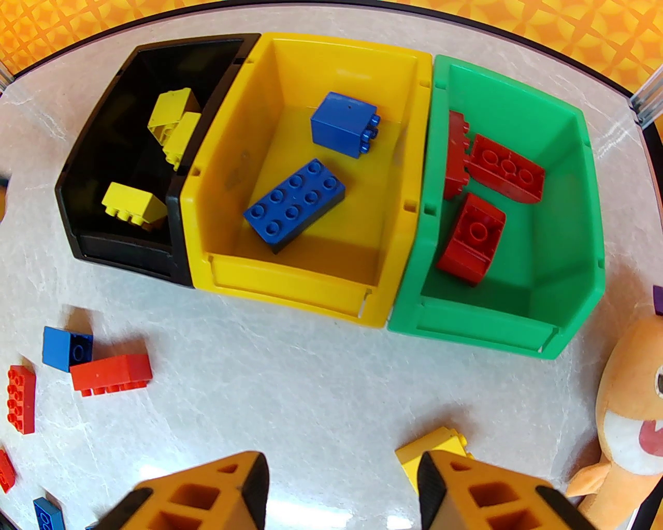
(1) To centre the green container at pixel <487, 332> in a zoomed-in view, which direction should the image itself be dragged, right or left?
[A] left
[B] right
Solution: [A] left
(2) To get the green container at pixel <487, 332> out of the picture by the longest sideways route, do I slide it right or left?
[A] right
[B] left
Solution: [B] left
